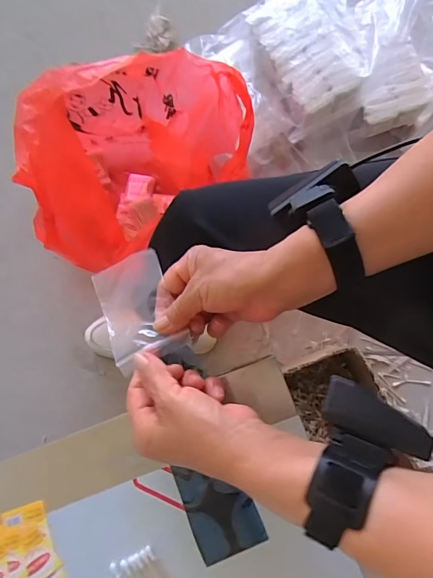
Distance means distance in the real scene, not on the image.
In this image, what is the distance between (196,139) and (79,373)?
51.0 centimetres

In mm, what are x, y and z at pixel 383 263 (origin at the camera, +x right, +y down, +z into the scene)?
(123, -19, 304)

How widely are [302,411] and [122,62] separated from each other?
0.64 metres

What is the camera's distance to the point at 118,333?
1.219ft

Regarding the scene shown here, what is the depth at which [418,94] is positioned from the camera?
0.72 m

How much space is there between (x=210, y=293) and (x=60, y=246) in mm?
442

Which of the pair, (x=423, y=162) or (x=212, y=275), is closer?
(x=423, y=162)

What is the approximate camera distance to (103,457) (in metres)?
0.39

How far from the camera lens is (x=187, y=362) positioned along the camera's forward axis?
15.66 inches

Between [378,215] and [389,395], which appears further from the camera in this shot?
[389,395]

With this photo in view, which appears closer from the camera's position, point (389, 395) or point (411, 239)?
point (411, 239)

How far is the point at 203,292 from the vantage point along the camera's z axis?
32.3cm

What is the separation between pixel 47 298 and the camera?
87.9 centimetres

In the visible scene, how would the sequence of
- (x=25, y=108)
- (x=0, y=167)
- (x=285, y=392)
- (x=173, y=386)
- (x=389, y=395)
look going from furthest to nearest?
(x=0, y=167), (x=389, y=395), (x=25, y=108), (x=285, y=392), (x=173, y=386)

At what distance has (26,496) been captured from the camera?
387mm

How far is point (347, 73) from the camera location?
66.5 centimetres

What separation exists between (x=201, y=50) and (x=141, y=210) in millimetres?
314

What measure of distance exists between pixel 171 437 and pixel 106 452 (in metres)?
0.14

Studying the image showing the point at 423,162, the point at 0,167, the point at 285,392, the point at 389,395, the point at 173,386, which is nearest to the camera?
the point at 423,162

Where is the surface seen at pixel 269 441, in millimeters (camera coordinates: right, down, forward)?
(35, 101, 279)

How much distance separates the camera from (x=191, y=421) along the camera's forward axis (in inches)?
11.09

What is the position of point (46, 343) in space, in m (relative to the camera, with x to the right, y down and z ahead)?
(-0.348, 0.112, 0.872)

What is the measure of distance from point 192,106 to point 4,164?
0.52m
